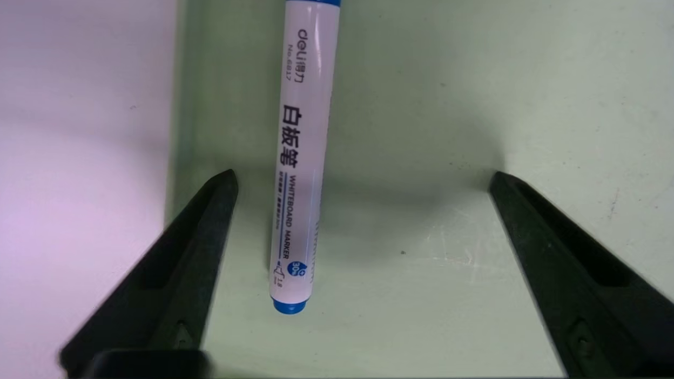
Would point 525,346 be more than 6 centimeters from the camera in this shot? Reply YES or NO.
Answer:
YES
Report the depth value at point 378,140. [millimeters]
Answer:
121 millimeters
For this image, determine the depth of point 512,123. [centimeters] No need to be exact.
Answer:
12 centimeters
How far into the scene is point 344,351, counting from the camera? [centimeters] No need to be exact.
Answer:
16 centimeters
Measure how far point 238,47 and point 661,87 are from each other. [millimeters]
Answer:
137 millimeters
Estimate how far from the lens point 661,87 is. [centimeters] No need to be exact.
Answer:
11 centimeters
